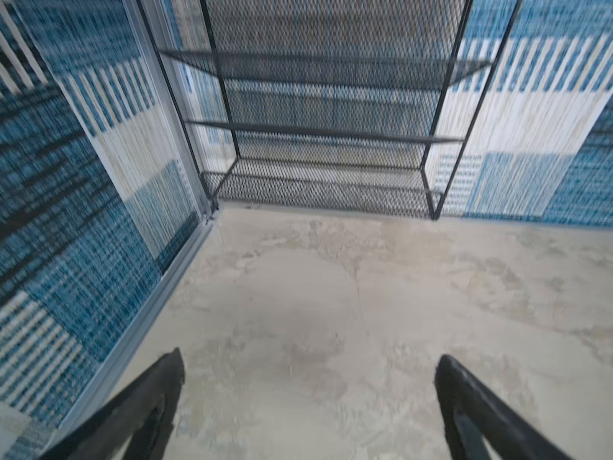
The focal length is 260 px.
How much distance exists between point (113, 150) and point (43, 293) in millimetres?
175

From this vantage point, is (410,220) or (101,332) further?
(410,220)

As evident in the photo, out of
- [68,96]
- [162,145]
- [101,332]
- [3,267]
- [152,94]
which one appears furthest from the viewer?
[162,145]

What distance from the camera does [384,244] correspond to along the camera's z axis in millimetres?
416

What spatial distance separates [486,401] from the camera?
7.1 centimetres

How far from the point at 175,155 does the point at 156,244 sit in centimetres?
15.2

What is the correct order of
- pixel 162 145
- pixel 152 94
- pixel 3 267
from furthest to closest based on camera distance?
pixel 162 145, pixel 152 94, pixel 3 267

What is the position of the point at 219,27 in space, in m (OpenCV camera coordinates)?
(-0.121, -0.264, 0.352)

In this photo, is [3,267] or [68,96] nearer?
[3,267]

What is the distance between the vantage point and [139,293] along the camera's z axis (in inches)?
15.82

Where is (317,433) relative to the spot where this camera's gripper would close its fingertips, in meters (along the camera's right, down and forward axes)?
(0.010, 0.128, 0.149)

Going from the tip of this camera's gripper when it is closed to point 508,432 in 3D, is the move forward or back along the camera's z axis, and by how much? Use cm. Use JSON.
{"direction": "back", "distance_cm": 3.2}

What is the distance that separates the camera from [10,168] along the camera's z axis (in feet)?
0.781

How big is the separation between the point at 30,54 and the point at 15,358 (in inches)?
10.84

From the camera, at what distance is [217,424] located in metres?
0.253

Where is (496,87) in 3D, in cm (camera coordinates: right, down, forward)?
(27.3, -19.1, 36.0)

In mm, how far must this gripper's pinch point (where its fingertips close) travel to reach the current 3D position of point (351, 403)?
204

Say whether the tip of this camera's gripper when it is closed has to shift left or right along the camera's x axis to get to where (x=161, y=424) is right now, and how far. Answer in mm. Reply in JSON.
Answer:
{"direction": "left", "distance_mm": 46}

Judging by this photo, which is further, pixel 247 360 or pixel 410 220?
pixel 410 220

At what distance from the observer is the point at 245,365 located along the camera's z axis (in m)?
0.291

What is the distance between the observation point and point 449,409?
8.7 cm

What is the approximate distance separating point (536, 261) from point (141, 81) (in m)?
0.632

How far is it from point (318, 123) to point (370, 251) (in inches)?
8.27

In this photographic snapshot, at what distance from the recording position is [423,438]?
238 mm

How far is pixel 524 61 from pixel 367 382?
0.434 m

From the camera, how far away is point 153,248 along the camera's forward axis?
1.391 feet

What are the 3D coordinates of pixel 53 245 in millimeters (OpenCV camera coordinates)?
(-270, 16, 278)
